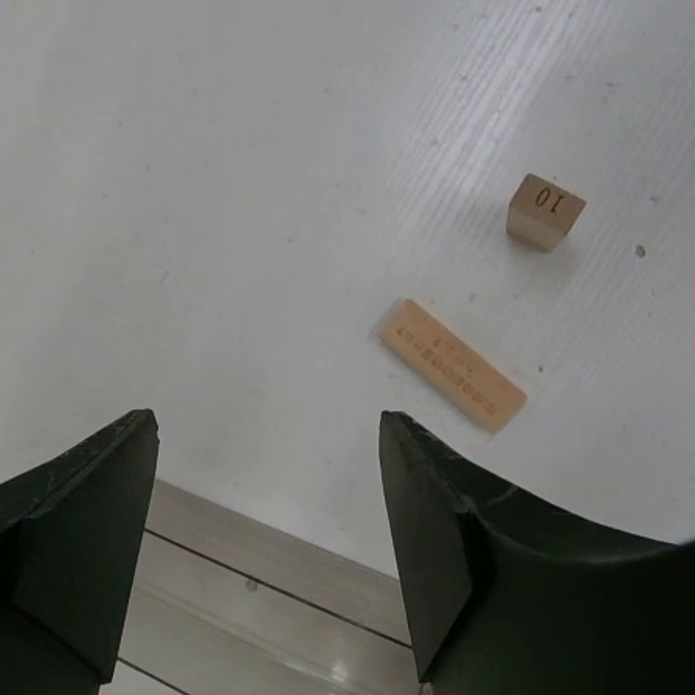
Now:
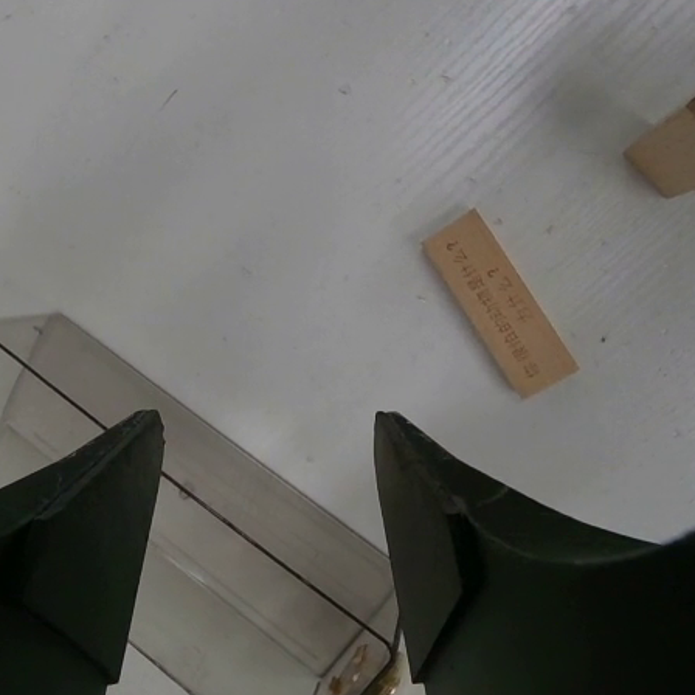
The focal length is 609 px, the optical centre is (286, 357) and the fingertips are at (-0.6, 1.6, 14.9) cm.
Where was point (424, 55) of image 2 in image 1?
[341, 199]
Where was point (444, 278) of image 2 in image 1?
[403, 356]
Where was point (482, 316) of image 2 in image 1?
[440, 377]
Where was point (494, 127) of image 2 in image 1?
[407, 236]
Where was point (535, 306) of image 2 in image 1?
[478, 358]
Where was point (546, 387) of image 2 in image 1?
[510, 419]
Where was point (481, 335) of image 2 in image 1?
[444, 393]
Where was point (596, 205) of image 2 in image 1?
[500, 271]
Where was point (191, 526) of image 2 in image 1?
[266, 612]
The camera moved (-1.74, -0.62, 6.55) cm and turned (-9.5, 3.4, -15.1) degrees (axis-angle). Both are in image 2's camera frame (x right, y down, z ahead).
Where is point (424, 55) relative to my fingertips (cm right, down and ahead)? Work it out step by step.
Match in image 1: (341, 199)
Lens distortion: small
Without the rotation = (341, 199) rotated by (9.5, -3.4, 15.1) degrees = (362, 104)
Shift in x = 362 − 424 = -62 px
Pixels from centre = 362 − 286 = 76 px
Depth = (focal length × move right − pixels from centre × move ahead) ÷ shift = (609 × (-1.74) − 76 × 6.55) ÷ (-62) = (-1059.66 − 497.8) ÷ (-62) = -1557.46 ÷ (-62) = 25.1 cm
Right of the camera ≈ 5.8 cm
Down from the camera ≈ -12.6 cm
Offset = (right, down, depth) − fingertips = (5.8, -12.6, 25.1) − (-0.6, 1.6, 14.9) = (6.4, -14.2, 10.2) cm
Is that point where the fingertips would close? no
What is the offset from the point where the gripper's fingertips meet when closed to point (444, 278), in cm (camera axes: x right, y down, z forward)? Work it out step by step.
Match in image 1: (403, 356)
Lens distortion: small
Without the rotation = (403, 356) rotated by (9.5, -3.4, 15.1) degrees = (377, 282)
Shift in x = 377 − 444 = -67 px
Pixels from centre = 377 − 286 = 91 px
Depth = (focal length × move right − pixels from centre × move ahead) ÷ shift = (609 × (-1.74) − 91 × 6.55) ÷ (-67) = (-1059.66 − 596.05) ÷ (-67) = -1655.71 ÷ (-67) = 24.7 cm
Right of the camera = (x − centre x) × depth ÷ focal length = (444 − 286) × 24.7 ÷ 609 = 6.4 cm
Down from the camera = (y − centre y) × depth ÷ focal length = (278 − 357) × 24.7 ÷ 609 = -3.2 cm
Offset = (right, down, depth) − fingertips = (6.4, -3.2, 24.7) − (-0.6, 1.6, 14.9) = (7.0, -4.8, 9.8) cm
Is that point where the fingertips would close? no
